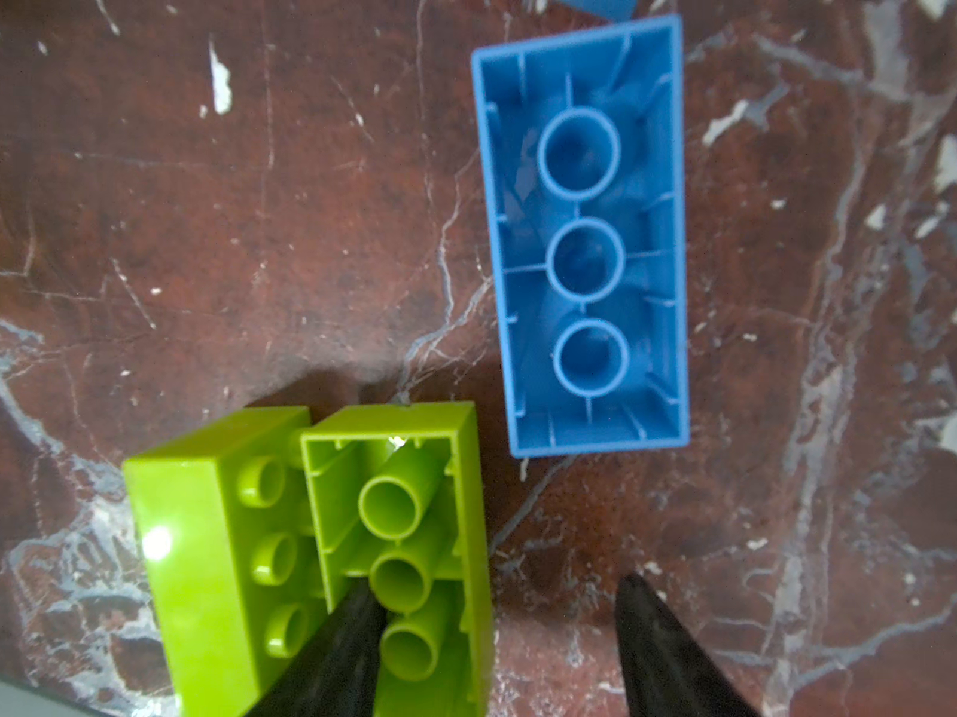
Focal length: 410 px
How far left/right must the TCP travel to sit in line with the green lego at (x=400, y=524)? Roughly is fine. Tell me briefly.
Laterally, the green lego at (x=400, y=524) lies away from the gripper tips by 2 cm left.

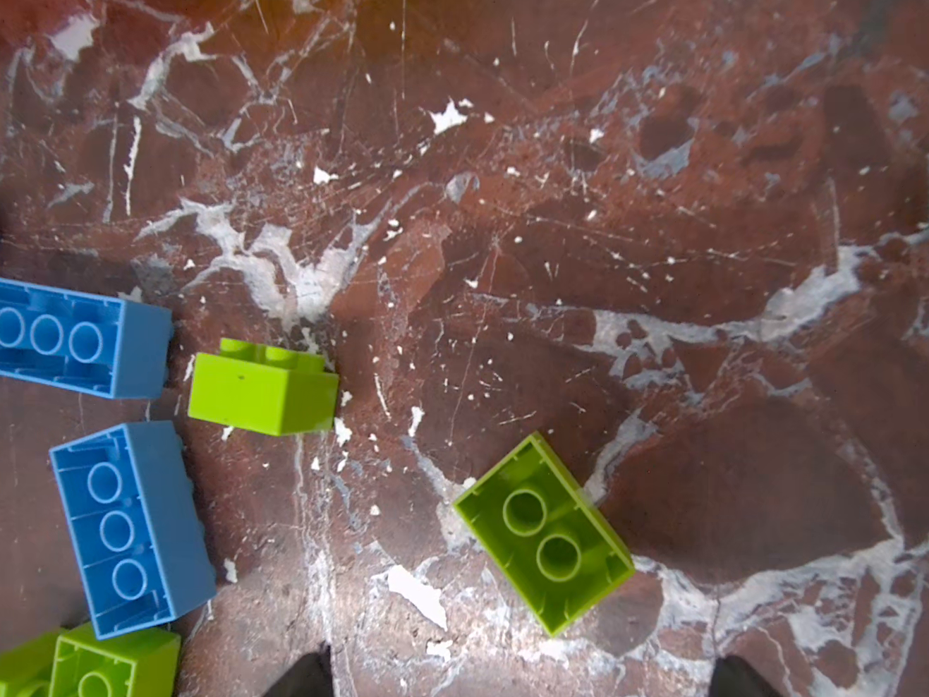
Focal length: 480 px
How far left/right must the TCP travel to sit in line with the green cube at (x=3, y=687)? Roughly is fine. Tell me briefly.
Laterally, the green cube at (x=3, y=687) lies away from the gripper tips by 18 cm left.

